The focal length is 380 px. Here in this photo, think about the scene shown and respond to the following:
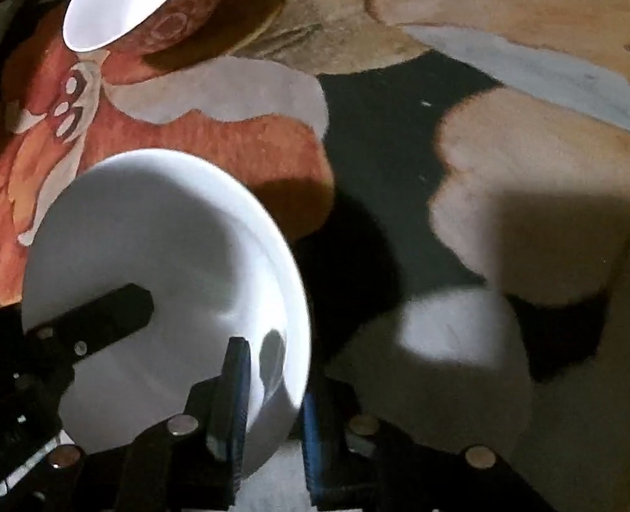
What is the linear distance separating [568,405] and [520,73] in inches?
5.18

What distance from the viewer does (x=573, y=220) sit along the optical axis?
12.0cm

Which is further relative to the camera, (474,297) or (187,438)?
(474,297)

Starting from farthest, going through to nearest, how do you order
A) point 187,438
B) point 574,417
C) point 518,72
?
point 518,72 → point 574,417 → point 187,438

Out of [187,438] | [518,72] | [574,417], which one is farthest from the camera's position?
[518,72]

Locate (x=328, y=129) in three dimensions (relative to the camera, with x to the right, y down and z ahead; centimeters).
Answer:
(0.6, -5.3, 15.5)

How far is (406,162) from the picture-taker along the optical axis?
0.470ft

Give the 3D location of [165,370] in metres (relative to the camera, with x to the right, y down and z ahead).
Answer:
(-0.061, 0.048, 0.144)

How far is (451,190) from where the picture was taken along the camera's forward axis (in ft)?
0.45

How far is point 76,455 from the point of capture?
0.202 feet

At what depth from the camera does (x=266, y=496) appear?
0.474 feet

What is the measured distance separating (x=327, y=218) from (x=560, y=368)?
10.9 cm

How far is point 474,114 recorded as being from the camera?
0.14 meters

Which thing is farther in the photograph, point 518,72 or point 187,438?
point 518,72

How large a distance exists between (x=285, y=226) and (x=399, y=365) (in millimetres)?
71

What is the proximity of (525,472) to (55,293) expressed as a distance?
0.639ft

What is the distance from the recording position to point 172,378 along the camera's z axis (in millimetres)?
144

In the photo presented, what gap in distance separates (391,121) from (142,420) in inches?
6.19

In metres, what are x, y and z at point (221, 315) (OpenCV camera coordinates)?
(-0.036, 0.023, 0.144)

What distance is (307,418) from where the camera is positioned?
0.08 meters

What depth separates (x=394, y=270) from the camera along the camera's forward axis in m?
0.14

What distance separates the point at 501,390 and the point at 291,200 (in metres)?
0.11
